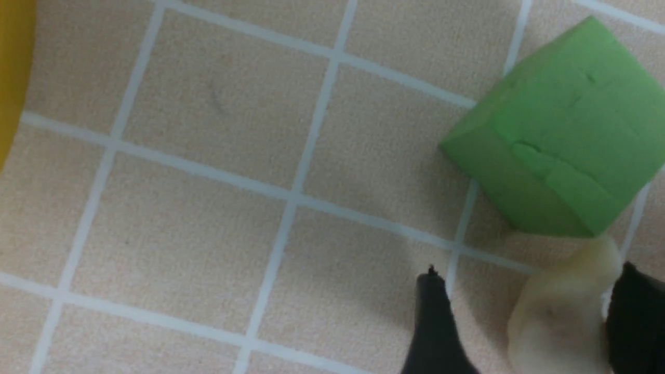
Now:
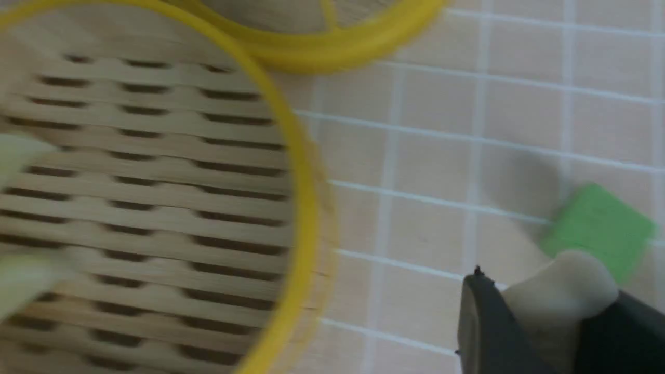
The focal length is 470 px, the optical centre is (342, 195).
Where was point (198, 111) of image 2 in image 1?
out of view
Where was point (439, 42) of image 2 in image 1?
out of view
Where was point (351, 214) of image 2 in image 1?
[73, 41]
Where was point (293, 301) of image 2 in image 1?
out of view
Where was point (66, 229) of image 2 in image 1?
out of view
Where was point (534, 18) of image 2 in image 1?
out of view
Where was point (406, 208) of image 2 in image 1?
[198, 44]
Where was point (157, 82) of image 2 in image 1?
out of view
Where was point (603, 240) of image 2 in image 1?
[595, 146]
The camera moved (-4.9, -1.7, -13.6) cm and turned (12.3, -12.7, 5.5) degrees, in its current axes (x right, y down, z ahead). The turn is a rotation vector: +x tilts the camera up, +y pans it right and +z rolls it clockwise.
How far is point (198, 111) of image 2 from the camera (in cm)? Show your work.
Same point in image 1: out of view, so can't triangulate
Depth by eye ≈ 27.3 cm
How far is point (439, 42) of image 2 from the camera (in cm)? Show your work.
Same point in image 1: out of view, so can't triangulate
Depth by eye ≈ 29.7 cm
